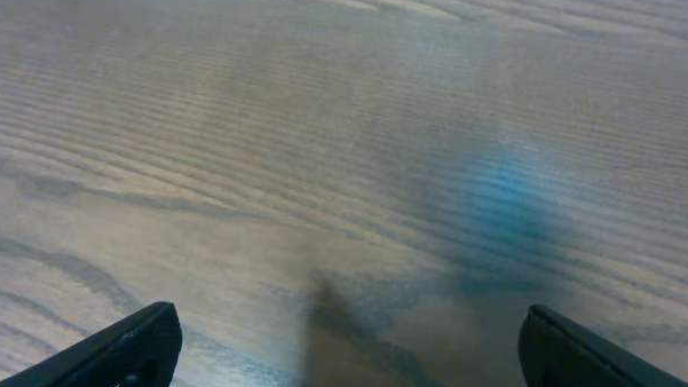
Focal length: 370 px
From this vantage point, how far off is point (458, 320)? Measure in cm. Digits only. 17.2
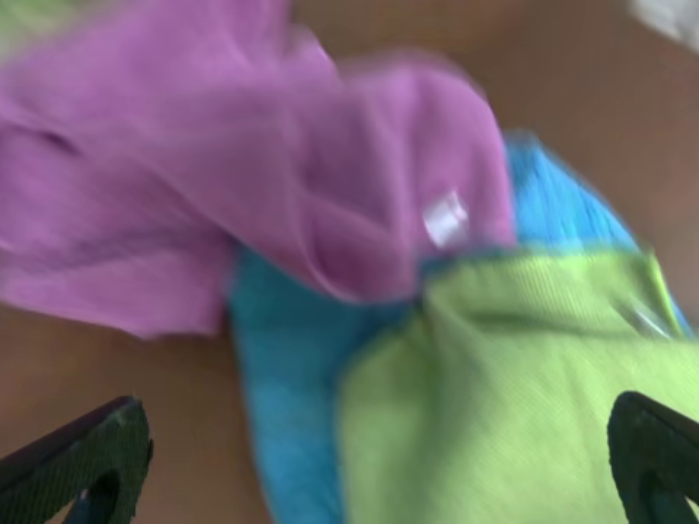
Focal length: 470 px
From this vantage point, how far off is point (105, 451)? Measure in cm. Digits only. 8.3
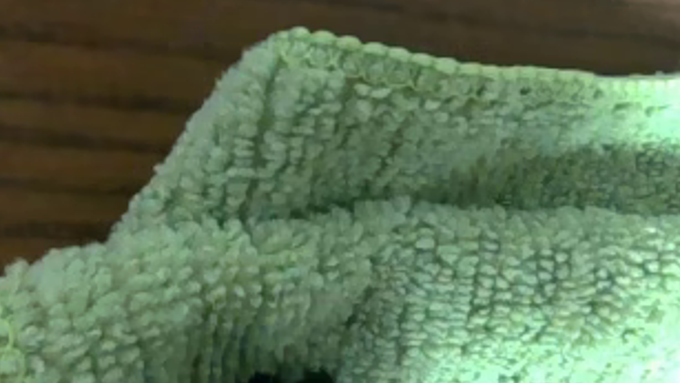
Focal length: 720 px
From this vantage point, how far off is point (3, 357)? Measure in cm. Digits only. 7.9
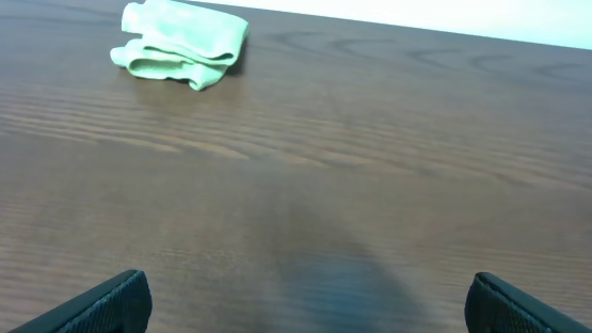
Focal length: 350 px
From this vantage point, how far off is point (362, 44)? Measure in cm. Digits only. 51.0
